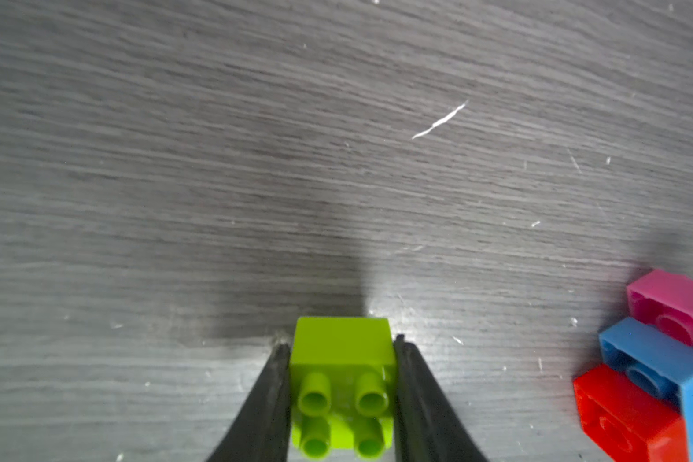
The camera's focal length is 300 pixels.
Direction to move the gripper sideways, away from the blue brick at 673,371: left.
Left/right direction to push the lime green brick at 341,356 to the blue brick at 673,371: right.
